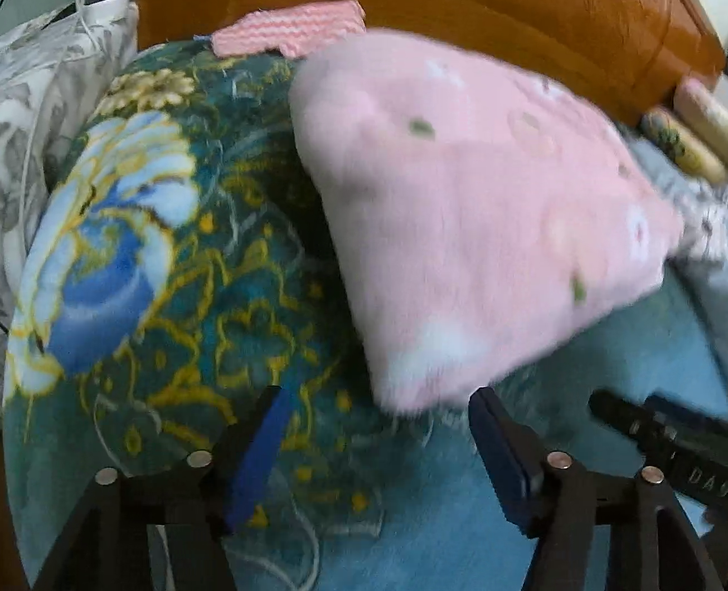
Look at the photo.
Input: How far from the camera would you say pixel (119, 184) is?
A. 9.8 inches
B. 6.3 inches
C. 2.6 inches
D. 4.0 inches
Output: B
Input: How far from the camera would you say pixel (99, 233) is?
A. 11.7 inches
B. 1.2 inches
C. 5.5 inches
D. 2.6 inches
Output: C
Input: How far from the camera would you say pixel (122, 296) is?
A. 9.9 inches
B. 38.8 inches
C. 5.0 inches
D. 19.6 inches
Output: C
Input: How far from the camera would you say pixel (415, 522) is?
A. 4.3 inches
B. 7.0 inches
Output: A
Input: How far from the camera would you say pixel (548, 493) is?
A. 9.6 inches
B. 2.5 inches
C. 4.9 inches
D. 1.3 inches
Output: B
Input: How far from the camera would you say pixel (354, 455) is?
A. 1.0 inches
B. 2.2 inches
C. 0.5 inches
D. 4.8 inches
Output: D
